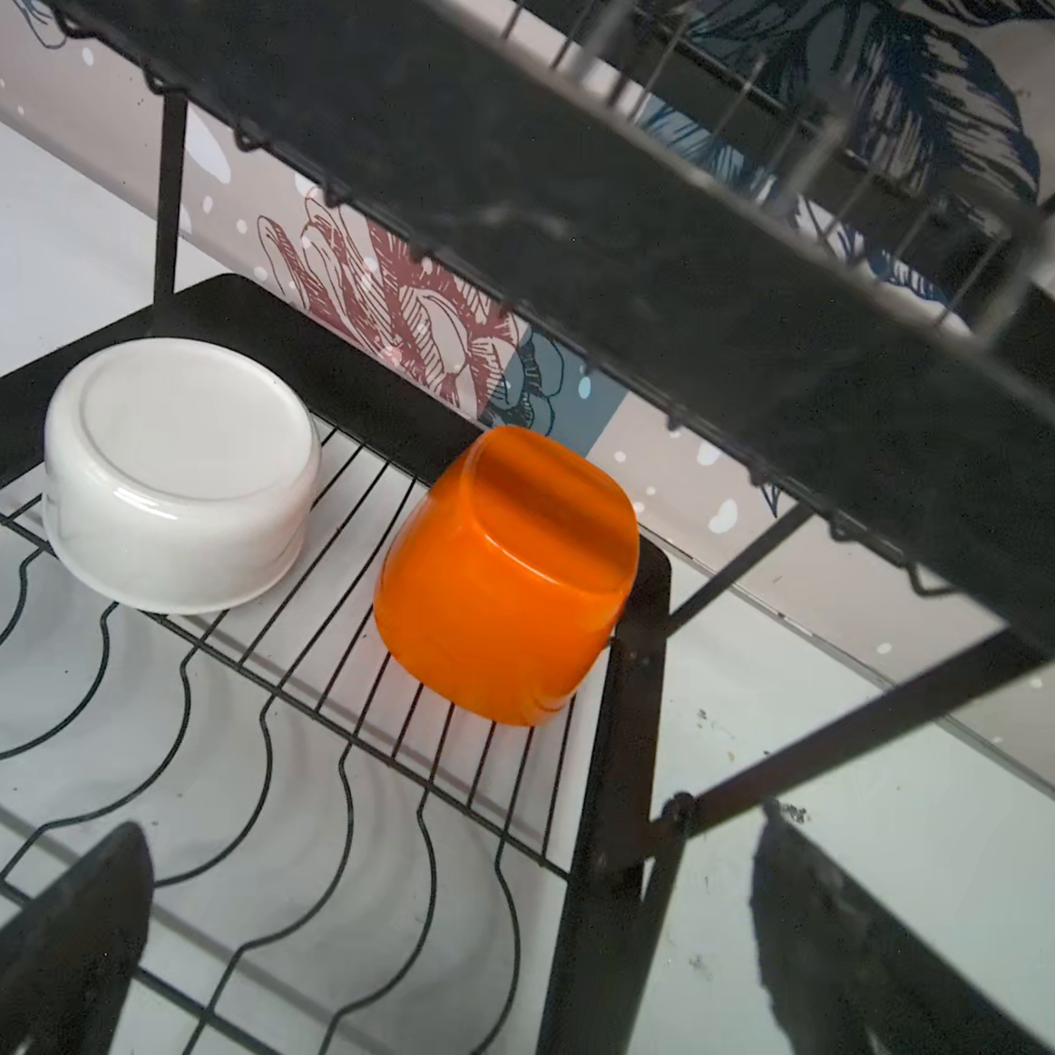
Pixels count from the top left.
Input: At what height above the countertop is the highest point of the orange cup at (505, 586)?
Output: It reaches 103 mm.
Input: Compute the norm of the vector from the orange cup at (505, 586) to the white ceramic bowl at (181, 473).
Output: Just about 127 mm.
